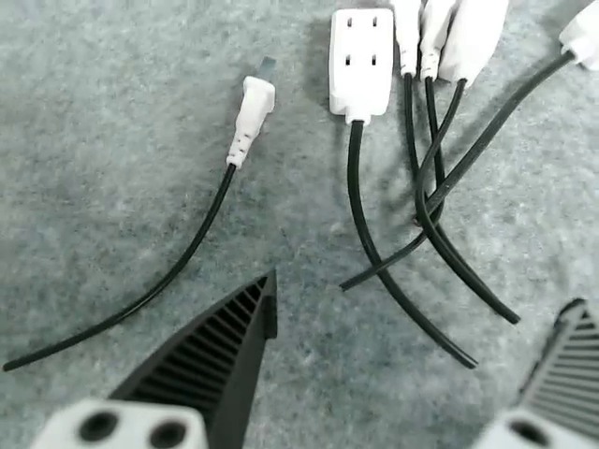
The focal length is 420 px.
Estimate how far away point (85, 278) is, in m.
0.180
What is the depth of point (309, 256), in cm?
18.6
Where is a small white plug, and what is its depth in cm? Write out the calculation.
Position in the image: (258, 91)
Edges: (244, 160), (267, 57)
Apparent size = sqrt((267 - 244)^2 + (160 - 57)^2) = 106 px
Real size: about 5.0 cm
Distance = focal length * real size / apparent size = 420 * 5.0 / 106 = 19.8 cm
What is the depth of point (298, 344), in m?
0.174
